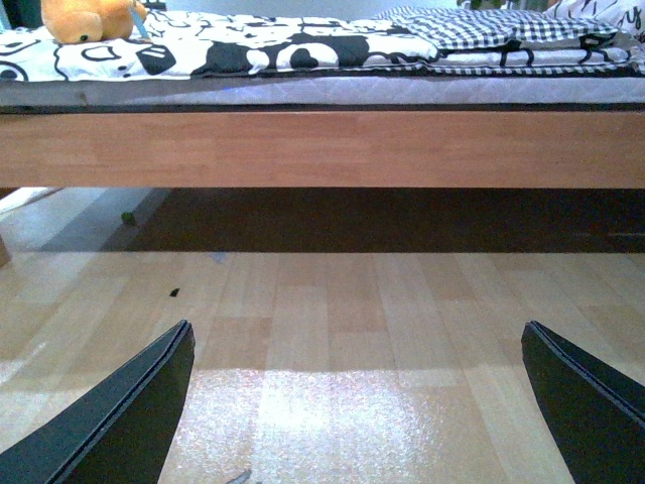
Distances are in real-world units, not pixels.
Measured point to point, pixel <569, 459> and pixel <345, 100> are 82.0 centimeters apart.
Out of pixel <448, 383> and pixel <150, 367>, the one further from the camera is pixel <448, 383>.
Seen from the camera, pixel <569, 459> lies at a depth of 8.6 centimeters.
